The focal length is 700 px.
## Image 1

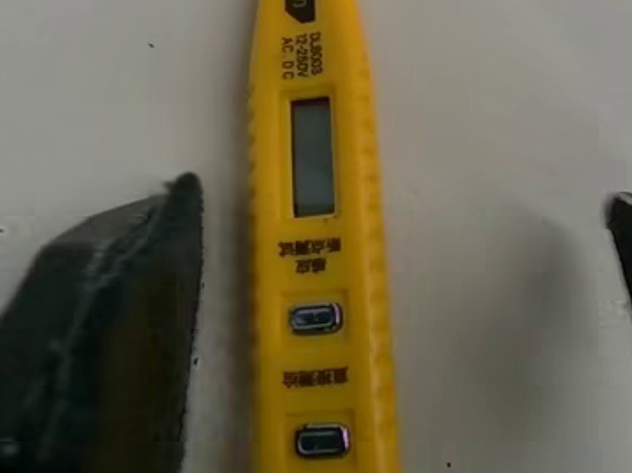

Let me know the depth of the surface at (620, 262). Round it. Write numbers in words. four inches
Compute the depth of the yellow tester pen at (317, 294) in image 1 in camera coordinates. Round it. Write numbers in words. four inches
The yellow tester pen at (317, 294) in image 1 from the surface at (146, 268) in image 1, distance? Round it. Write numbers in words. one inch
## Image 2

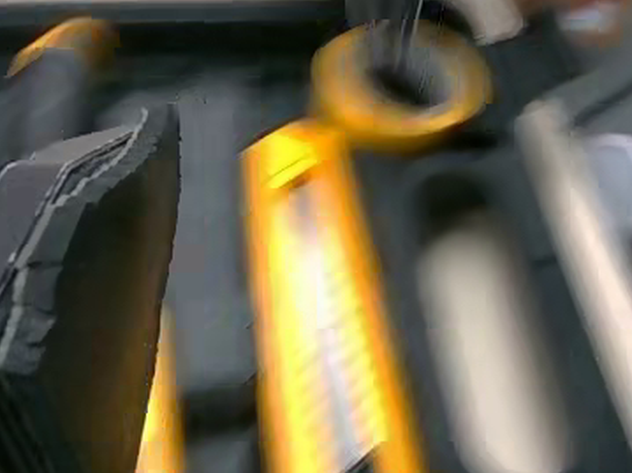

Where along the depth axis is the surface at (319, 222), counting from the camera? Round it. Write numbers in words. eight inches
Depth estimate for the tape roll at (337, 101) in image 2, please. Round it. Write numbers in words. eight inches
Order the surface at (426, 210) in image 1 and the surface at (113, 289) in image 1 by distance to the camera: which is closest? the surface at (113, 289) in image 1
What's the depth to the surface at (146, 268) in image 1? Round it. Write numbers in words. three inches
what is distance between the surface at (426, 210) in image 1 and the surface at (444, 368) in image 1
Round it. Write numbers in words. one inch
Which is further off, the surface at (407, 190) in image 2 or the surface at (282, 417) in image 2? the surface at (407, 190) in image 2
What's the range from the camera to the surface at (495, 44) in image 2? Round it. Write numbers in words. nine inches
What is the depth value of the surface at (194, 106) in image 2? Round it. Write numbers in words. nine inches
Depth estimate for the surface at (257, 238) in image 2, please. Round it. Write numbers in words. eight inches
